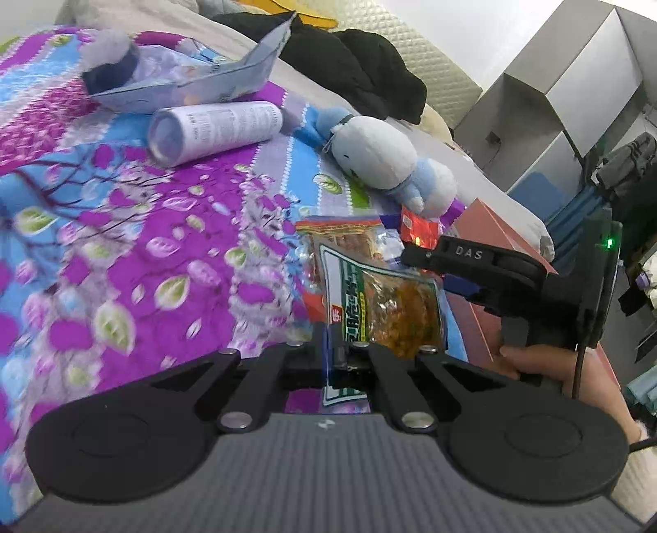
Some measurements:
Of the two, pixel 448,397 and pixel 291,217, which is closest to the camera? Pixel 448,397.
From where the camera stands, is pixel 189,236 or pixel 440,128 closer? Pixel 189,236.
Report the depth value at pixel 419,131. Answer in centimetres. 94.2 centimetres.
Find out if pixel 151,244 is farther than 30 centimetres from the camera No.
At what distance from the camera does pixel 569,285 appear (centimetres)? 16.6 centimetres.
